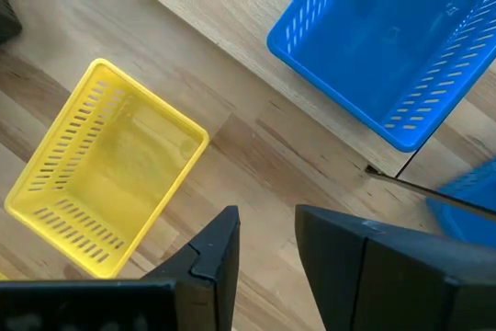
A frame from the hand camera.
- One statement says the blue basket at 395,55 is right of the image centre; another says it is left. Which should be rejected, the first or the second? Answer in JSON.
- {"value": "the second"}
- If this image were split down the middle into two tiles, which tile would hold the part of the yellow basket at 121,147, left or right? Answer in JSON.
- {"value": "left"}
